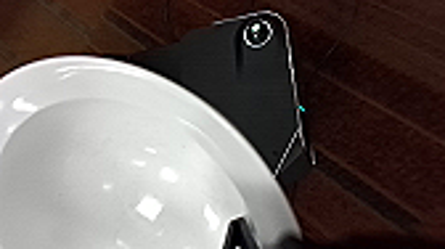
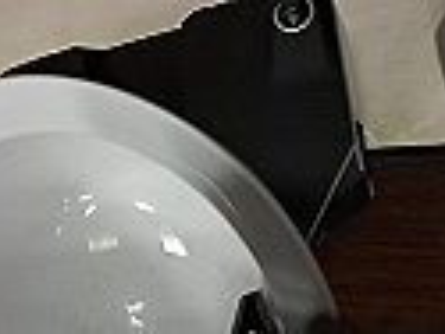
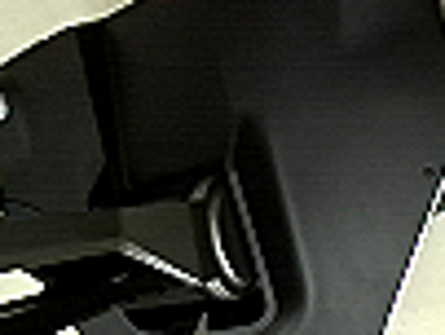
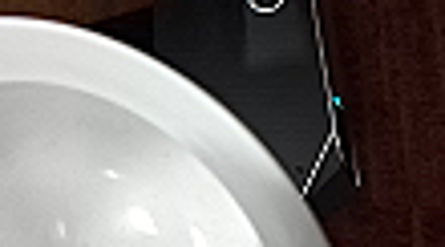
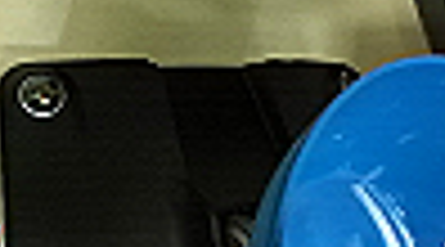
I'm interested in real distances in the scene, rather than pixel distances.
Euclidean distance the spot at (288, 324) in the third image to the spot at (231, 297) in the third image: 8 centimetres
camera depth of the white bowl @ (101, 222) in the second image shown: 17 centimetres
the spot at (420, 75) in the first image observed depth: 60 centimetres
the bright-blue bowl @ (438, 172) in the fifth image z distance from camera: 19 centimetres
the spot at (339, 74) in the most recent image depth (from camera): 77 centimetres
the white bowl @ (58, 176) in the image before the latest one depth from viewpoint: 17 centimetres
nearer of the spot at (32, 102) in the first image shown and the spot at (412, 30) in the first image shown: The spot at (32, 102) in the first image shown
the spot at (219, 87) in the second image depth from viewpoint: 45 centimetres
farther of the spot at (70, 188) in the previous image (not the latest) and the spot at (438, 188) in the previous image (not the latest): The spot at (438, 188) in the previous image (not the latest)
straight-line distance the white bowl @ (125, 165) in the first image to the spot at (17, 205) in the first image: 7 centimetres
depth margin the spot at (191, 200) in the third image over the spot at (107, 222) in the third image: 7 centimetres
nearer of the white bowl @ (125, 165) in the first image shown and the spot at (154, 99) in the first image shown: The spot at (154, 99) in the first image shown
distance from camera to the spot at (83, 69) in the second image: 56 centimetres
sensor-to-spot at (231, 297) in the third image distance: 37 centimetres
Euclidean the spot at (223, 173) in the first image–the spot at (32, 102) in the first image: 13 centimetres
